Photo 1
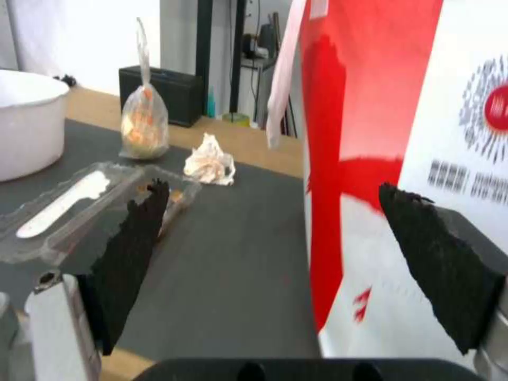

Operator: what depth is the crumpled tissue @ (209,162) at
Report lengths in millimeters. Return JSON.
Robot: {"value_mm": 489}
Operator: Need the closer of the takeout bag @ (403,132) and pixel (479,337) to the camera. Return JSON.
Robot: {"value": "pixel (479,337)"}
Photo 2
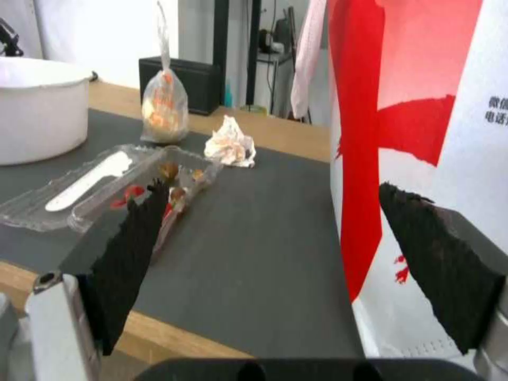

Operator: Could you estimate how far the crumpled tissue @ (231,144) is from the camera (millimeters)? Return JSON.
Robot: {"value_mm": 484}
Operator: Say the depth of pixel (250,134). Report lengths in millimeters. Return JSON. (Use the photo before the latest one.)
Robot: {"value_mm": 752}
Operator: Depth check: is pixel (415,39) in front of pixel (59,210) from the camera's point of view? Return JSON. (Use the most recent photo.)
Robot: {"value": true}
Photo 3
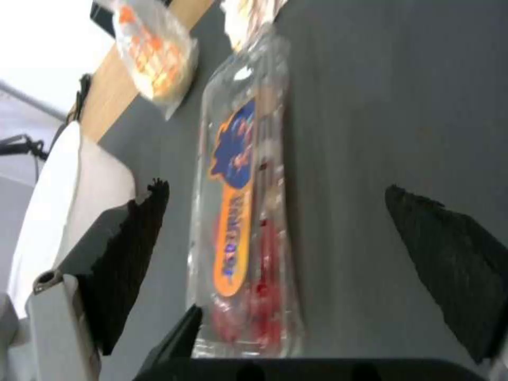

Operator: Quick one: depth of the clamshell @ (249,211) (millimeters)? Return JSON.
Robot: {"value_mm": 203}
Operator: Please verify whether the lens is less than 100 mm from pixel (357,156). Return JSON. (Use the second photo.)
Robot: {"value": false}
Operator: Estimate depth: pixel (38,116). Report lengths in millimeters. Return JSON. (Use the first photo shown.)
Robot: {"value_mm": 401}
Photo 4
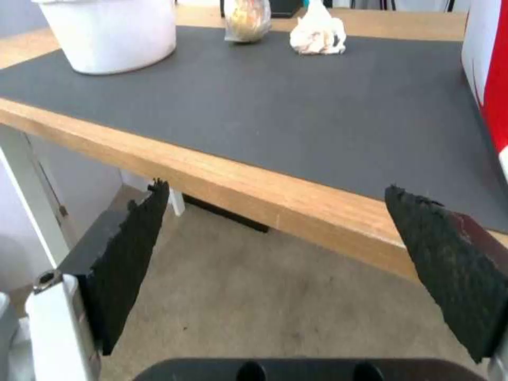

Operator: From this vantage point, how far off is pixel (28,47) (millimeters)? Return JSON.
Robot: {"value_mm": 582}
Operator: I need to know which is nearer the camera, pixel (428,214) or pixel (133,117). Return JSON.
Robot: {"value": "pixel (428,214)"}
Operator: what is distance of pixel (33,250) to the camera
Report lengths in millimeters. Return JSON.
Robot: {"value_mm": 1111}
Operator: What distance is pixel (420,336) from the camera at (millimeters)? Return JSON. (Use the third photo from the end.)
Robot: {"value_mm": 178}
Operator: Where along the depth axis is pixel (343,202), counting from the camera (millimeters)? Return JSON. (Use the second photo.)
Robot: {"value_mm": 239}
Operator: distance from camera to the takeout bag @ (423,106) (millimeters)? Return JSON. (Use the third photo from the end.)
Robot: {"value_mm": 162}
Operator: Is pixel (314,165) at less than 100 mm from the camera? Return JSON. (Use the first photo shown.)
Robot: {"value": false}
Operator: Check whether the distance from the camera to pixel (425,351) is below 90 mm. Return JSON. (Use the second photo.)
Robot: {"value": false}
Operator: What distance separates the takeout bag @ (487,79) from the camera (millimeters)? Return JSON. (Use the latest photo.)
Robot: {"value_mm": 203}
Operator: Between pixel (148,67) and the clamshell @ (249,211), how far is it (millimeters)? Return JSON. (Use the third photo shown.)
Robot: {"value_mm": 226}
